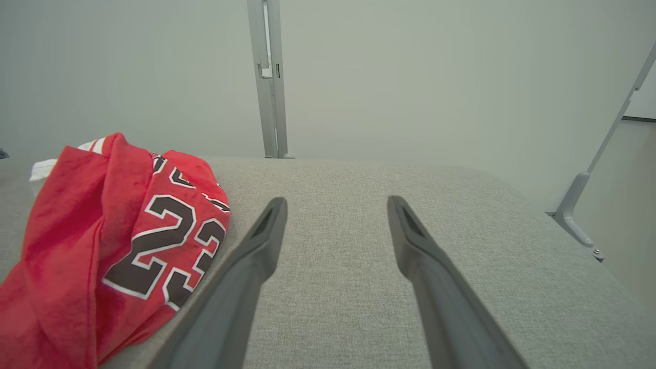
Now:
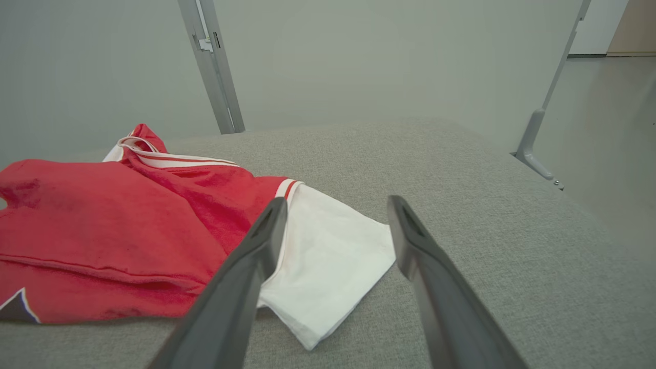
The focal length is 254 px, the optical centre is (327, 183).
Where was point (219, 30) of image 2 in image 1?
[281, 62]
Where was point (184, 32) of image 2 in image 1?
[251, 59]
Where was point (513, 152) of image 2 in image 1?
[550, 213]
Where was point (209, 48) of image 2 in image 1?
[269, 76]
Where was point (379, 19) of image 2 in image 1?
[431, 68]
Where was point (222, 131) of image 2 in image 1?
[267, 153]
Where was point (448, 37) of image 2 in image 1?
[497, 92]
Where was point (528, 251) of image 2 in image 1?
[567, 332]
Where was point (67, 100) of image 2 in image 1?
[136, 103]
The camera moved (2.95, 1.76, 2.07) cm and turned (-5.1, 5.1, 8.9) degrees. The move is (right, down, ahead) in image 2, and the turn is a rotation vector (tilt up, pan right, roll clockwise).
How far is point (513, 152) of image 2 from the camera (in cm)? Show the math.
Same point in image 1: (550, 213)
Lens distortion: too large to triangulate
Depth ≈ 88.8 cm
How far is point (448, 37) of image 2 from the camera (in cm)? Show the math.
Same point in image 1: (497, 92)
Lens distortion: small
Corrected for the turn = (497, 92) rotated by (5.1, -5.1, -8.9) degrees = (455, 48)
Parallax in y = 48 − 37 = 11 px
Pixels from centre = 48 − 183 = -135 px
Depth = (focal length × move down − pixels from centre × move ahead) ÷ parallax = (254 × 1.76 − (-135) × 2.07) ÷ 11 = (447.04 − (-279.45)) ÷ 11 = 726.49 ÷ 11 = 66.0 cm
